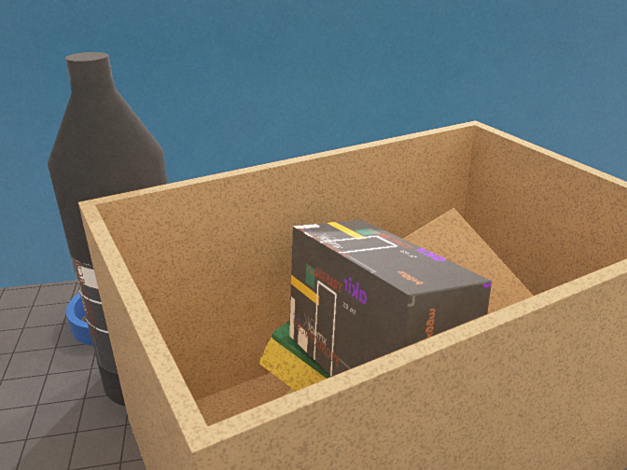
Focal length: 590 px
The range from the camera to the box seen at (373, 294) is fourteen inches.
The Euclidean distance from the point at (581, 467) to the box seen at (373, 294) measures nine inches.
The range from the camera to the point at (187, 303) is twenty inches.
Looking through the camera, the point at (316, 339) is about seventeen inches away.
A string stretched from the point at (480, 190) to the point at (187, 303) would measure twelve inches.
